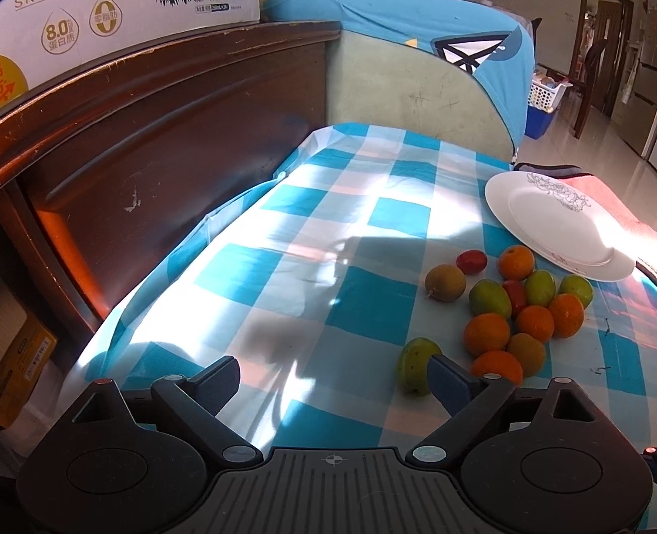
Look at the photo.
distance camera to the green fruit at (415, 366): 170 millimeters
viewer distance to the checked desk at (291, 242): 281 millimeters
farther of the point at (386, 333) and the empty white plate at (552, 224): the empty white plate at (552, 224)
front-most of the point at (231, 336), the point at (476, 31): the point at (231, 336)
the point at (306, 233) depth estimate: 290 millimeters
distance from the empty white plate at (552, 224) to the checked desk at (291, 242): 288 millimeters
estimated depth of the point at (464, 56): 360 millimeters
